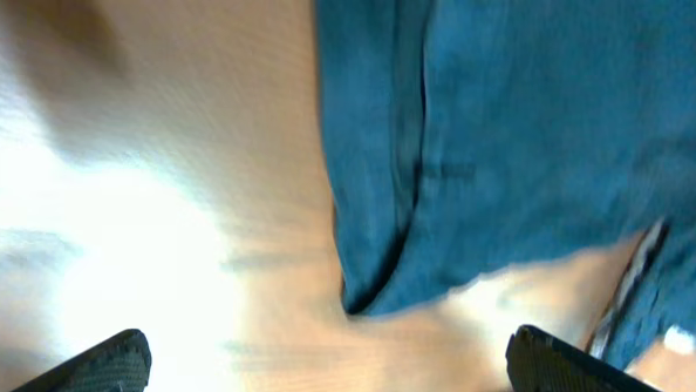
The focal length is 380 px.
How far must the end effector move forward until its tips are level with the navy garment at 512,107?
17.3 centimetres.

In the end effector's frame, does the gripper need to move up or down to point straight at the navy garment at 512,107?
Go up.

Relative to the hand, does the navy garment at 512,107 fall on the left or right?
Looks like right.

